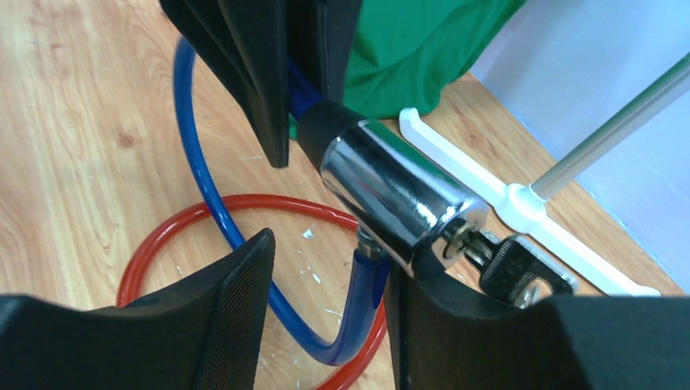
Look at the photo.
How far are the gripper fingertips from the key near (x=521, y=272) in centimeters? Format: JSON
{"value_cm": 8.7}
